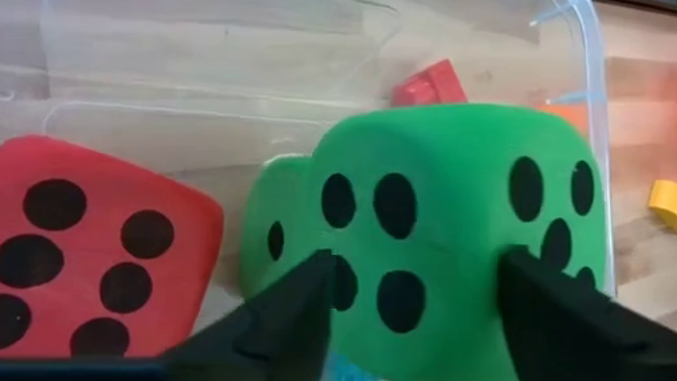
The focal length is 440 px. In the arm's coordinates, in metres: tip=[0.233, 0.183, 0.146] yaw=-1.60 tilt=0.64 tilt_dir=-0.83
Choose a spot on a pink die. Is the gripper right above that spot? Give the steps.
Pink die: at (67, 259)
Going straight down, the gripper lands at: (412, 264)
Gap right in the image ≈ -0.083 m
Gap up in the image ≈ -0.001 m
Image right, in the arm's axes = (cos(yaw), sin(yaw)) = (cos(-1.60), sin(-1.60)) = (-0.029, -1.000)
Image up, in the arm's axes = (-sin(yaw), cos(yaw)) = (1.000, -0.029)
Move = gap right × image right + gap up × image up = -0.083 × (-0.029, -1.000) + (-0.001) × (1.000, -0.029) = (0.001, 0.083) m
Target = tip + move = (0.233, 0.183) + (0.001, 0.083) = (0.234, 0.266) m
Distance to move = √(0.001² + 0.083²) = 0.083 m
Lined up (within 0.02 m)? 0.083 ≥ 0.02, so no
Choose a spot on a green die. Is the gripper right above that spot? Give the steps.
Green die: at (443, 259)
Going straight down, the gripper lands at: (412, 264)
Gap right in the image ≈ 0.001 m
Gap up in the image ≈ 0.002 m
Image right, in the arm's axes = (cos(yaw), sin(yaw)) = (cos(-1.60), sin(-1.60)) = (-0.029, -1.000)
Image up, in the arm's axes = (-sin(yaw), cos(yaw)) = (1.000, -0.029)
Move = gap right × image right + gap up × image up = 0.001 × (-0.029, -1.000) + 0.002 × (1.000, -0.029) = (0.002, -0.001) m
Target = tip + move = (0.233, 0.183) + (0.002, -0.001) = (0.235, 0.182) m
Distance to move = √(0.002² + (-0.001)²) = 0.002 m
Lined up (within 0.02 m)? 0.002 < 0.02, so yes
